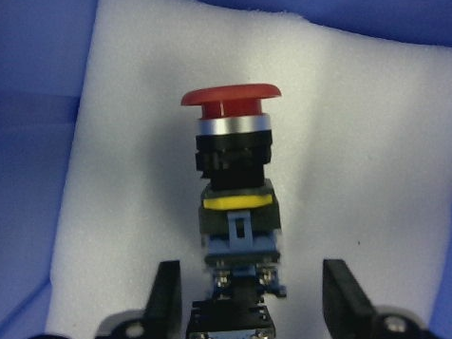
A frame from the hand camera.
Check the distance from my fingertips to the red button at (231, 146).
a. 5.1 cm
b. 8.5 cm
a.
